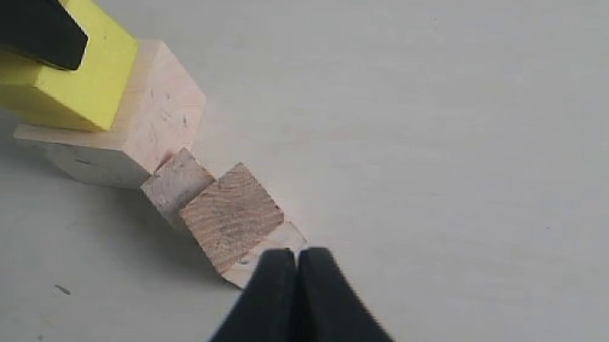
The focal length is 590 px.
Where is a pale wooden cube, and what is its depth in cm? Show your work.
Position in the image: (158, 120)
Edges: (61, 168), (191, 78)
Size in the image = √((191 − 61)² + (168 − 78)²) = 158 px
Physical size ≈ 10.8 cm
Distance from the camera = focal length × physical size ÷ size in the image = 590 × 10.8 ÷ 158 = 40.3 cm
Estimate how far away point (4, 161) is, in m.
0.470
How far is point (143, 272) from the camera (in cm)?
39.9
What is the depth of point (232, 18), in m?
0.476
